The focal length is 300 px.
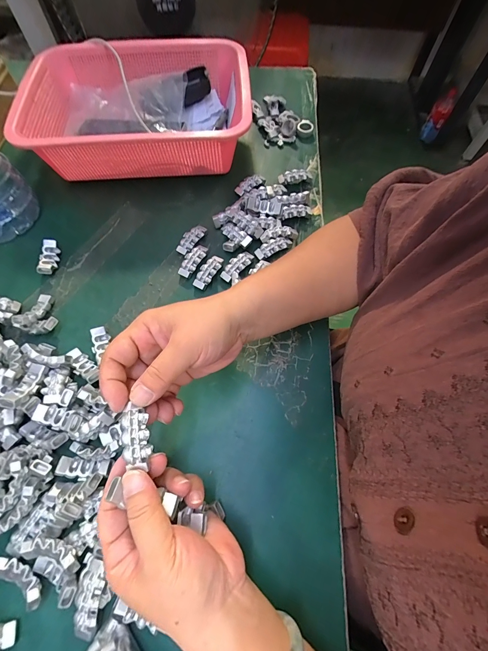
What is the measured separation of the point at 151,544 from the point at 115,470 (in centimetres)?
5.4

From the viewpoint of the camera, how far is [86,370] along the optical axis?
1.010ft

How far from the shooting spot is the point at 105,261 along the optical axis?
373 mm

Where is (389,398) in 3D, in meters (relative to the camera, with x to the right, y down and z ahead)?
(0.101, 0.051, 0.206)

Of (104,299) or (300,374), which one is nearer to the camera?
(300,374)

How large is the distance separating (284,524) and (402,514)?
0.114 meters

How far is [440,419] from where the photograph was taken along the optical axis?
179 millimetres

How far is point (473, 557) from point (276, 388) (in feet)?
0.614

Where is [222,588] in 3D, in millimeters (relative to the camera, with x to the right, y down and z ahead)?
(-13, 162, 182)

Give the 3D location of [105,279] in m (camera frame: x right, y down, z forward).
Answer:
(-0.169, -0.057, 0.363)

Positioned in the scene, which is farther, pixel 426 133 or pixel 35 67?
pixel 426 133

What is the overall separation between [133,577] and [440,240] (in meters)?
0.292

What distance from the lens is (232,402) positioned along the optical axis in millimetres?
304

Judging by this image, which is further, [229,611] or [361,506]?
[361,506]

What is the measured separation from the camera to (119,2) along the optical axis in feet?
1.621

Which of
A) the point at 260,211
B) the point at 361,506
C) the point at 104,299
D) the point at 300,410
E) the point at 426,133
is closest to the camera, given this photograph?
the point at 361,506

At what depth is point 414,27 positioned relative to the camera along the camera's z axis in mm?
1519

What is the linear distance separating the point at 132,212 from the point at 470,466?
1.443 feet

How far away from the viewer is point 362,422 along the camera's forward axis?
22.2 centimetres

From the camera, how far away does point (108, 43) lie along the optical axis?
1.378 feet

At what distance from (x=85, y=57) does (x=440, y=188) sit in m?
0.522

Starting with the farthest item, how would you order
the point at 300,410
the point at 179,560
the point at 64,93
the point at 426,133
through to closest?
the point at 426,133
the point at 64,93
the point at 300,410
the point at 179,560

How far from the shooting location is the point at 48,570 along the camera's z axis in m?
0.245
